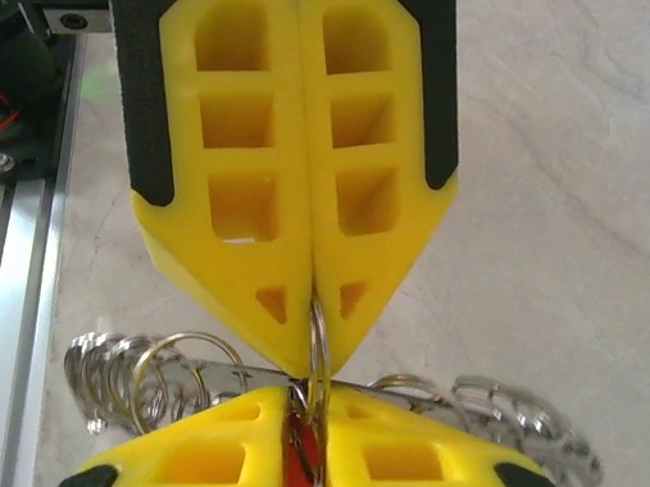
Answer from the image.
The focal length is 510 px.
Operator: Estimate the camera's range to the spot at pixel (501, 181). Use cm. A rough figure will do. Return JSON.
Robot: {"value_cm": 38}
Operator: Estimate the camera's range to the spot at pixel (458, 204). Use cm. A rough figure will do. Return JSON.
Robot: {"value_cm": 36}
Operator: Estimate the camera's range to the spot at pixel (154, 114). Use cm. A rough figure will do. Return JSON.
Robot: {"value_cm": 7}
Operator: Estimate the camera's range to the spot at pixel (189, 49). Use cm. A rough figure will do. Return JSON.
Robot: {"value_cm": 7}
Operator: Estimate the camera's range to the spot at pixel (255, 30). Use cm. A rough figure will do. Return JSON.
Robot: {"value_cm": 7}
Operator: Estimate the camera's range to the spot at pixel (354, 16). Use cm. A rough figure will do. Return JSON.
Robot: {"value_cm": 8}
